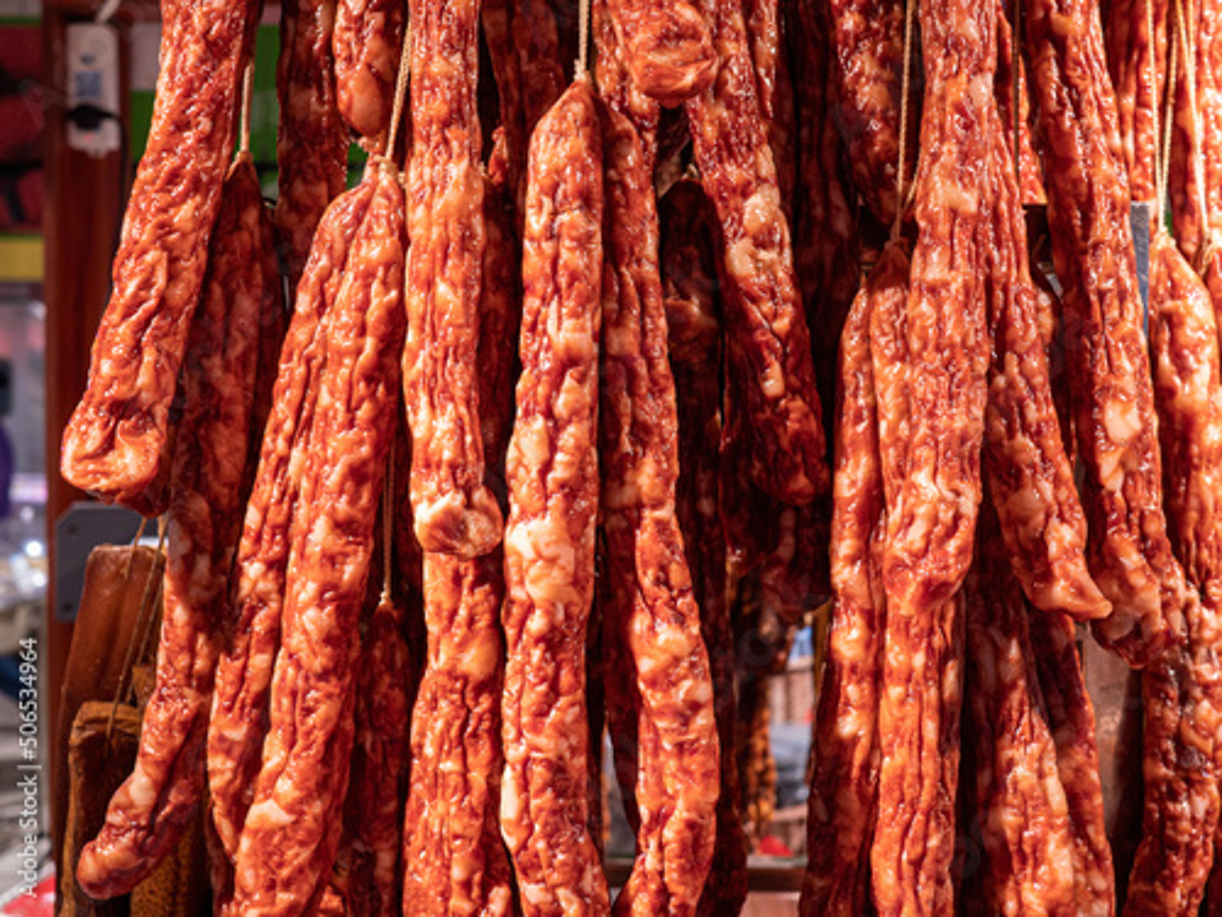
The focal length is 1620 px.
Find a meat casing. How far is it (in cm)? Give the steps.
Position in the image: (194, 551)
Edge pixels: (128, 888), (252, 162)
Span in pixels = √((252 - 128)² + (888 - 162)²) = 737 px
Physical span ≈ 27.0 cm
Depth = focal length · physical span / span in pixels = 1620 · 27.0 / 737 = 59.3 cm
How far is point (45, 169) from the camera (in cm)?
82.7
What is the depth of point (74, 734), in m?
0.67
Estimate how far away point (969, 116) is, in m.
0.56
